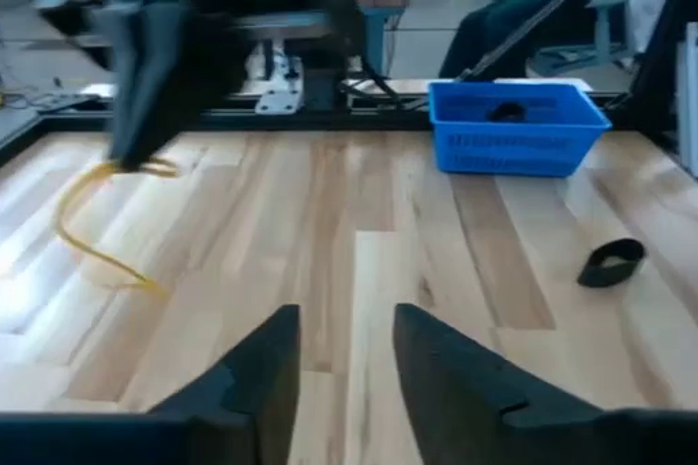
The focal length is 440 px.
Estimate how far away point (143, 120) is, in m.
0.21
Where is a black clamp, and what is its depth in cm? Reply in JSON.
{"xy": [616, 258], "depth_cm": 31.8}
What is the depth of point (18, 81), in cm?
350.8
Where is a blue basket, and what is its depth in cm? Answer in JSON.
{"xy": [537, 147], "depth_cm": 40.2}
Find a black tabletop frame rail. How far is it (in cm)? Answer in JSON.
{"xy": [641, 108], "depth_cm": 47.6}
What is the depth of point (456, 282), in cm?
31.8
